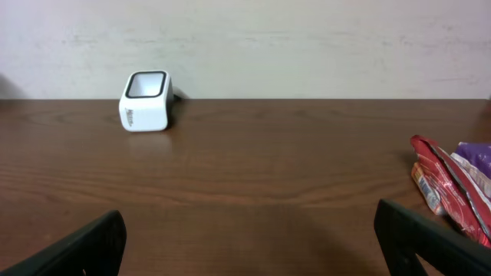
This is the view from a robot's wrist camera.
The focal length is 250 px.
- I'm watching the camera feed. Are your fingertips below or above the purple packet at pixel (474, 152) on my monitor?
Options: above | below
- below
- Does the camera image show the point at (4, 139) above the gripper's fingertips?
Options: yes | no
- yes
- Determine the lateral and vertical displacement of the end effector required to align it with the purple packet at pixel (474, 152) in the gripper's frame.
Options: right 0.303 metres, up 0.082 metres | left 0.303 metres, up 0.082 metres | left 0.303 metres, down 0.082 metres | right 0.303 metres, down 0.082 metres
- right 0.303 metres, down 0.082 metres
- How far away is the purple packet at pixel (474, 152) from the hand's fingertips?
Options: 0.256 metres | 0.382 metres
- 0.382 metres
